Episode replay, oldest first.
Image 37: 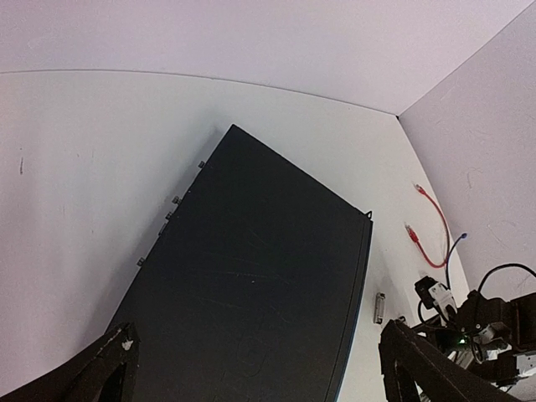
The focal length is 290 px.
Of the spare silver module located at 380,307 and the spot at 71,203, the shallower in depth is the spot at 71,203.
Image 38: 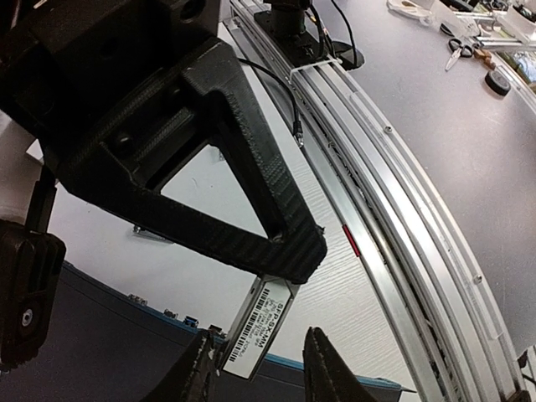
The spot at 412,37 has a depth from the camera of 50.0 centimetres.
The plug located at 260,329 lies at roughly 8.2 centimetres from the camera.
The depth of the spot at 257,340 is 8.1 centimetres.
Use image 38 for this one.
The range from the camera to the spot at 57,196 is 36.9 centimetres.
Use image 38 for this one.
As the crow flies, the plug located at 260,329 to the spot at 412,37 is 66.3 centimetres.
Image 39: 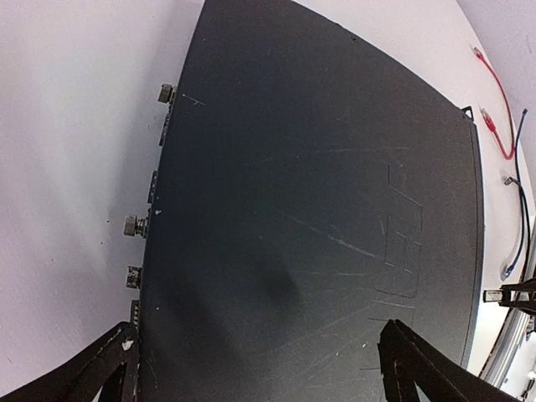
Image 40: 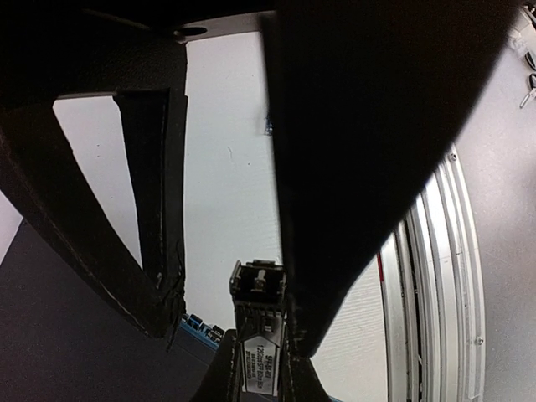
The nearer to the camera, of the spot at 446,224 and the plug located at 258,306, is the plug located at 258,306.
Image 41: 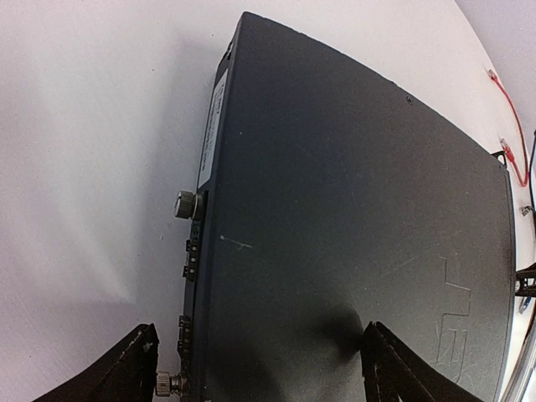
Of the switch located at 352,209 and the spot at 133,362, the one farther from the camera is the switch located at 352,209.
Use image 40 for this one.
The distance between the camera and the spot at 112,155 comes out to 30.8 centimetres.
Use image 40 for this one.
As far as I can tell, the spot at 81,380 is 20.7 centimetres from the camera.
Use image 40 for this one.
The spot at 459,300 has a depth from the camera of 27.3 centimetres.
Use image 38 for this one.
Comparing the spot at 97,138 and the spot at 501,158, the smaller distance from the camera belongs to the spot at 97,138.
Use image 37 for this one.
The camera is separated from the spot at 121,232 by 31.8 centimetres.
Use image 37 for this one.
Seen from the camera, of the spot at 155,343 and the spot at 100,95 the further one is the spot at 100,95.
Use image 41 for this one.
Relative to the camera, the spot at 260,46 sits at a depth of 10.2 centimetres.
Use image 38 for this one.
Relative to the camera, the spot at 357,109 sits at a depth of 40.1 centimetres.
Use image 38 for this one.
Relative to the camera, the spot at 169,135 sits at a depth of 7.9 centimetres.
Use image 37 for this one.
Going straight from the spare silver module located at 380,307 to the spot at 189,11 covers 57.9 centimetres.
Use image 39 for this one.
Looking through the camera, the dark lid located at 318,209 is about 13.7 centimetres away.
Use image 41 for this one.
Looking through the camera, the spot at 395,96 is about 13.2 centimetres away.
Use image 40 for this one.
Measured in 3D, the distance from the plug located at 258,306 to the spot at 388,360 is 29.6 centimetres.
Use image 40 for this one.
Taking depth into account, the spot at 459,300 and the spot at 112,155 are 45.4 centimetres apart.
